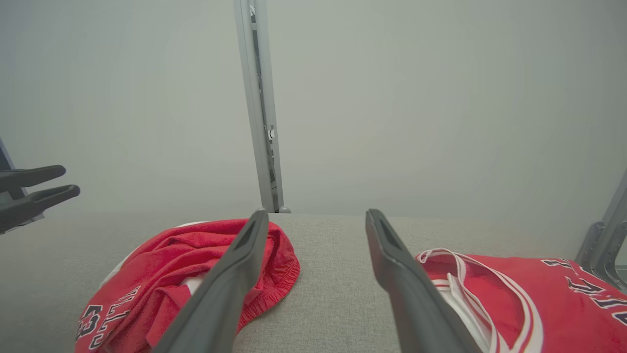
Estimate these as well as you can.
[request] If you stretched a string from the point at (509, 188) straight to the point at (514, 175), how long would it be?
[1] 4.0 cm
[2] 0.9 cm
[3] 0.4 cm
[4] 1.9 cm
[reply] [1]
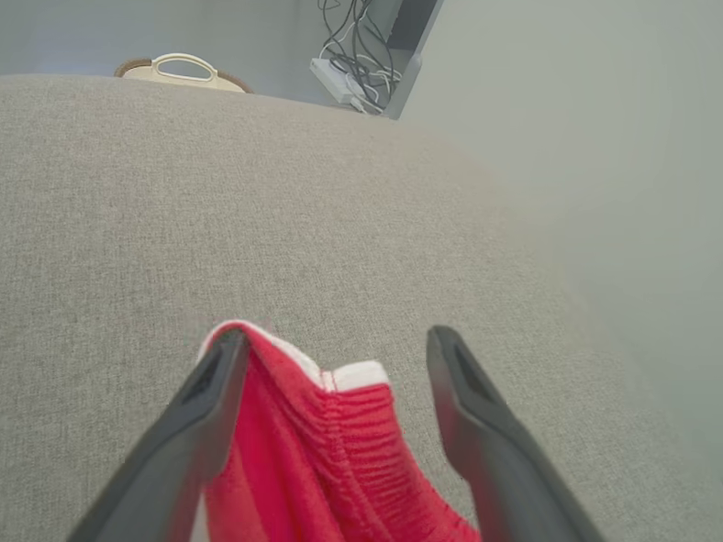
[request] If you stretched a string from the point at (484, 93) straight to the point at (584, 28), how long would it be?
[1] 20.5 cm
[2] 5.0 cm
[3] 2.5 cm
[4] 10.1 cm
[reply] [1]
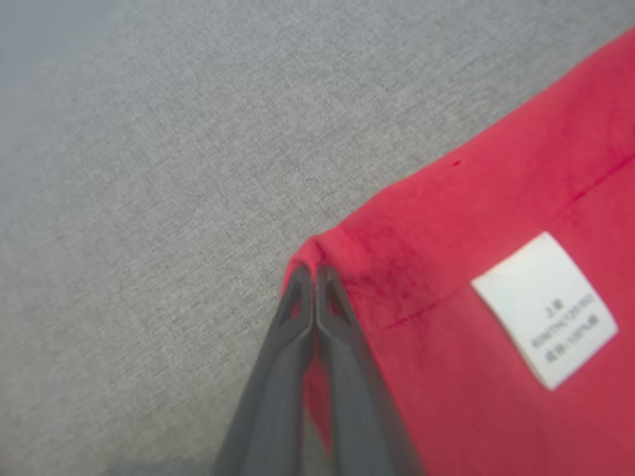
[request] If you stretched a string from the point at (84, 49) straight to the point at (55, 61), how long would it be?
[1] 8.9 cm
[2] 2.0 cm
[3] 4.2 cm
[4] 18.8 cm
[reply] [2]
